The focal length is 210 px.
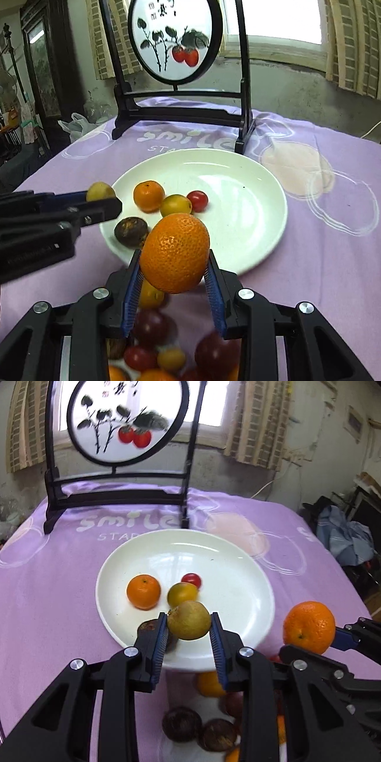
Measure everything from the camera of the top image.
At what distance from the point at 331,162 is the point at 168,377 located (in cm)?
43.2

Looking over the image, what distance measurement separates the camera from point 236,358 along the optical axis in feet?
0.40

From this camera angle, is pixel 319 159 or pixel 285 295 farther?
pixel 319 159

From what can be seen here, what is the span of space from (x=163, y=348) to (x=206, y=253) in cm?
13.8

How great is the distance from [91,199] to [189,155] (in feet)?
0.79

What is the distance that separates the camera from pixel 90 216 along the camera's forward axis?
0.417 ft

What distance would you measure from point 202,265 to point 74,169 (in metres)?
0.44

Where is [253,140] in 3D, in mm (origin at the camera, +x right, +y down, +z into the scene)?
(146, -115, 446)

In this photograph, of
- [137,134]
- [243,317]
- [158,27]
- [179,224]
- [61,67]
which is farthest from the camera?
[61,67]

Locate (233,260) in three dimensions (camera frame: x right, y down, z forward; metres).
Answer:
(0.050, 0.080, 0.224)

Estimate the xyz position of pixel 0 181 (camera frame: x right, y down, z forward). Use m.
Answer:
(-1.732, -0.125, 1.280)

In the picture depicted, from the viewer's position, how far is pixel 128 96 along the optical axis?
0.52m

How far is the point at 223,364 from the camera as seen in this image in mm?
118

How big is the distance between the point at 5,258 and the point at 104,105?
1601 mm

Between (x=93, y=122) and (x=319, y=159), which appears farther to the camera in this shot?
(x=93, y=122)

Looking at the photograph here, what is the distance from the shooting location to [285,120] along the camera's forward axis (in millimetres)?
491

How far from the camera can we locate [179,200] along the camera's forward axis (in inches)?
10.40

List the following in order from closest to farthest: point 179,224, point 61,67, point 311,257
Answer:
point 179,224, point 311,257, point 61,67

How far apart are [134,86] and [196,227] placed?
1383 mm

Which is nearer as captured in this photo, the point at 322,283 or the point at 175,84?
the point at 322,283

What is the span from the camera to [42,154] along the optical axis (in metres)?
1.61

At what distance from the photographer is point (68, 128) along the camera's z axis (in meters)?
1.12

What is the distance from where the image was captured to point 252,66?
2.839ft
